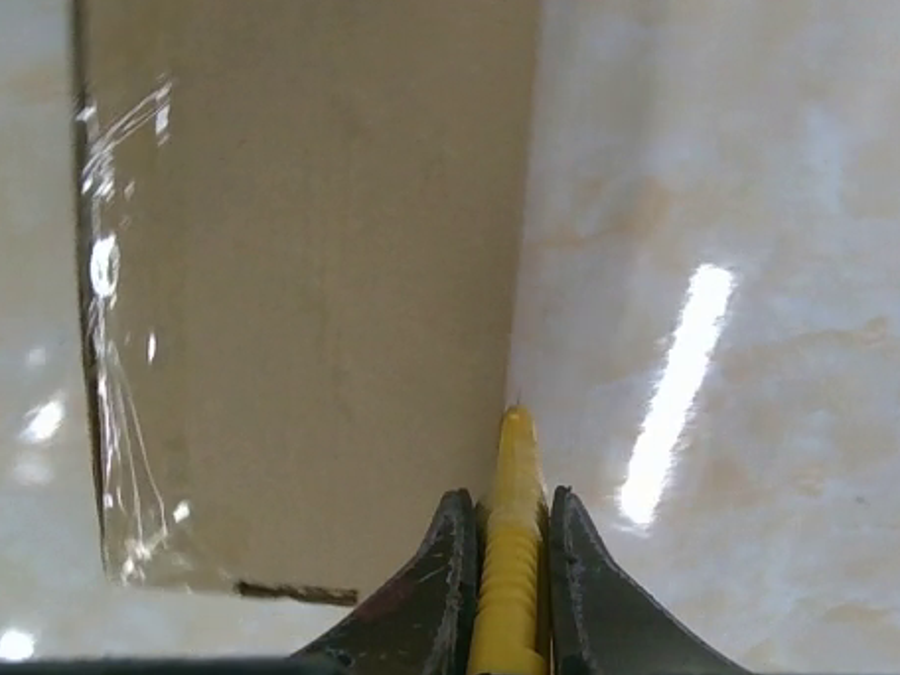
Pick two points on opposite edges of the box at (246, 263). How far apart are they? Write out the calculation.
Real size: about 12.1 cm
Opposite edges: (81, 263), (516, 263)
Size in the image = 516 - 81 = 435 px
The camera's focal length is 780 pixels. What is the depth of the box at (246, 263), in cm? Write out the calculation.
Distance = focal length * real size / size in the image = 780 * 12.1 / 435 = 21.7 cm
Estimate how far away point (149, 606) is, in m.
0.24
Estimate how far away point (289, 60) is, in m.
0.20
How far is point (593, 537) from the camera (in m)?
0.12
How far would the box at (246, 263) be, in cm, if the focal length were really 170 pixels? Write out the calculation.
Distance = focal length * real size / size in the image = 170 * 12.1 / 435 = 4.7 cm
